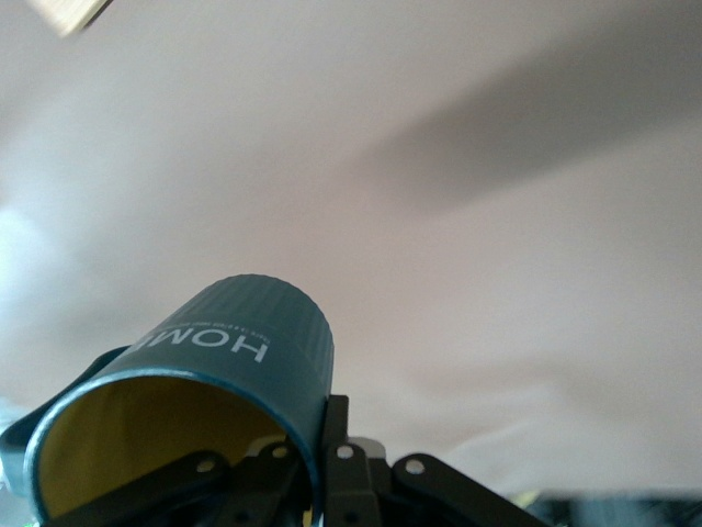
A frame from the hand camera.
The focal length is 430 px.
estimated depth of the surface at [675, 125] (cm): 29.9
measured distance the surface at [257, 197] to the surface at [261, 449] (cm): 34.5
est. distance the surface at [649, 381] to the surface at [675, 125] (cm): 33.2
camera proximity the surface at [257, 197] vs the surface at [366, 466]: surface at [366, 466]
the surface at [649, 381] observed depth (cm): 49.7
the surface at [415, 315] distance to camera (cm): 50.8
